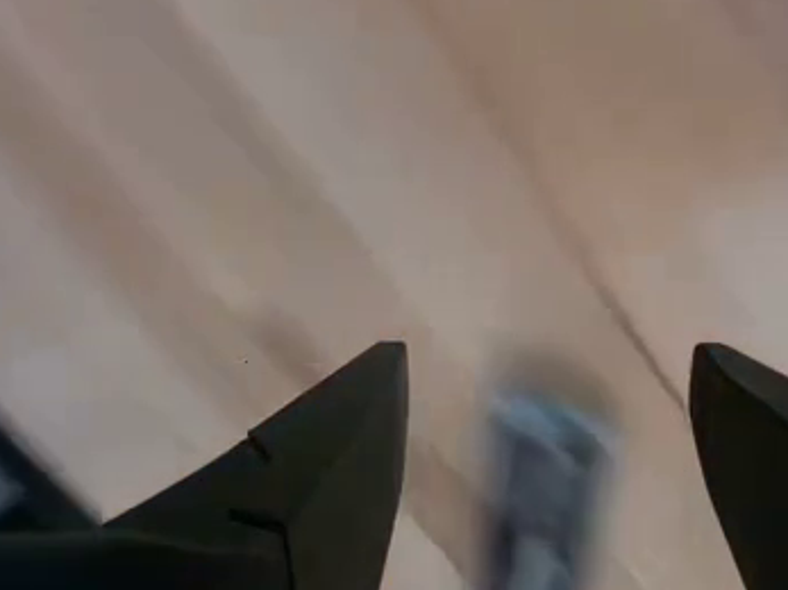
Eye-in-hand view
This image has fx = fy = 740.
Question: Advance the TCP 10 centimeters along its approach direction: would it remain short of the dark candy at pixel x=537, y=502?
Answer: no

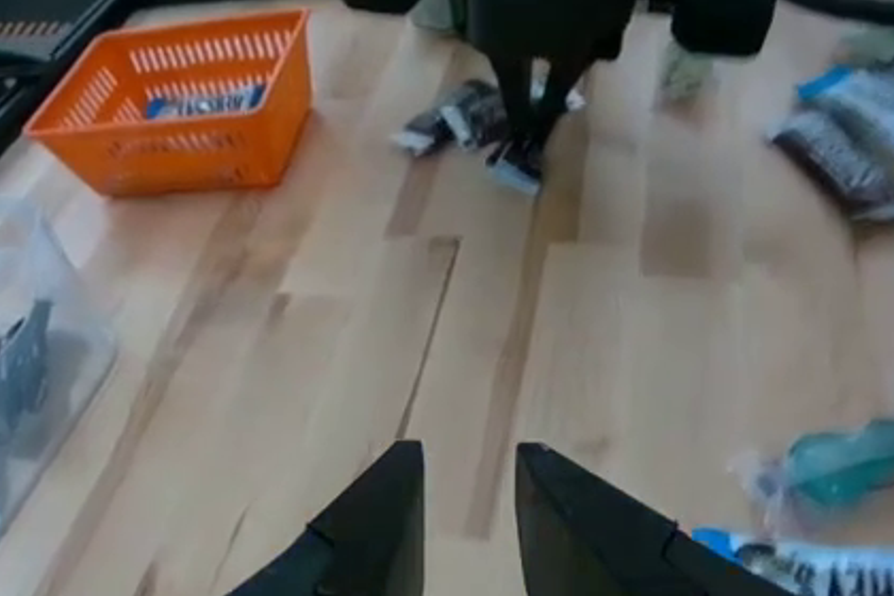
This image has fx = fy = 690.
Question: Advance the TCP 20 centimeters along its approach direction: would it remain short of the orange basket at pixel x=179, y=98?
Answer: yes

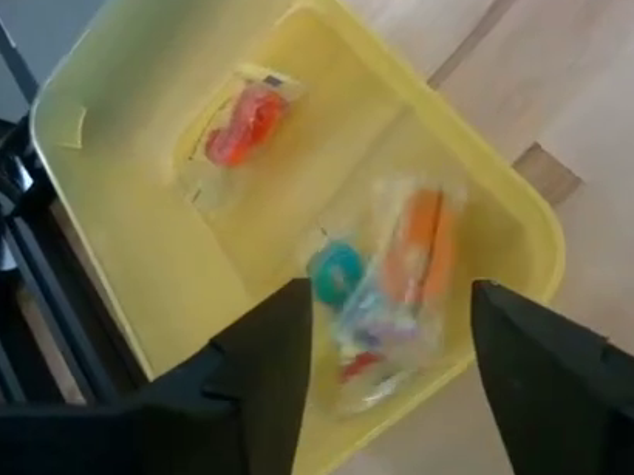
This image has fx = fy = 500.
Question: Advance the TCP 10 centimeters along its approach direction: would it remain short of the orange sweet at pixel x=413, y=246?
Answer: no

